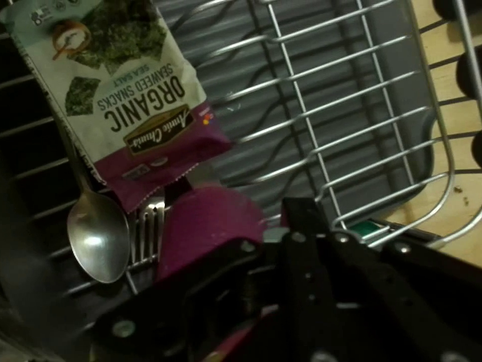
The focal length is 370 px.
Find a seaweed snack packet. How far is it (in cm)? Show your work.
Pixel: (114, 73)
Opposite edges: (57, 116), (175, 42)
Apparent span = √((175 − 57)² + (116 − 42)²) = 139 px
Physical span ≈ 8.3 cm
Distance from the camera = focal length × physical span ÷ apparent span = 370 × 8.3 ÷ 139 = 22.1 cm
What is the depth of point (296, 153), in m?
0.323
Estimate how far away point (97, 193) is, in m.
0.269
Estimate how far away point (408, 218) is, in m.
0.383
